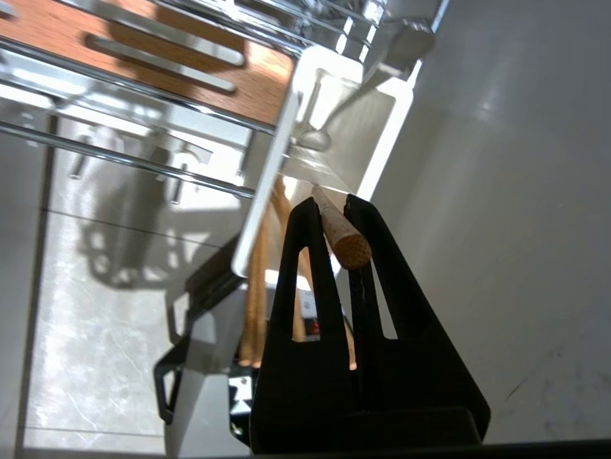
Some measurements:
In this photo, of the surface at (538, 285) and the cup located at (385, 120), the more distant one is the cup located at (385, 120).
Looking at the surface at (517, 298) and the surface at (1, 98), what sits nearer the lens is the surface at (517, 298).
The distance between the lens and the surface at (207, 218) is 885 mm.
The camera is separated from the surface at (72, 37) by 216 mm.
